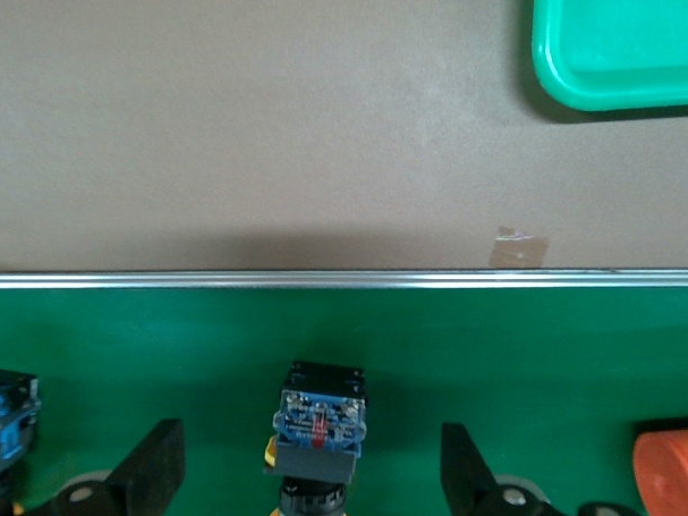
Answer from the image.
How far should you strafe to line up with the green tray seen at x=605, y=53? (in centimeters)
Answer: right: 14.5 centimetres
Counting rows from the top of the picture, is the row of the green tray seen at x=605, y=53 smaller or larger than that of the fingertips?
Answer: smaller
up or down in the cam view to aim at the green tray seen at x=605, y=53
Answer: up
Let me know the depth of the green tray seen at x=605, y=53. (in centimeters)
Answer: 22.2 centimetres
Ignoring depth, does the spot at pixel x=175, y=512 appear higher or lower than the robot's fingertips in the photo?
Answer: lower
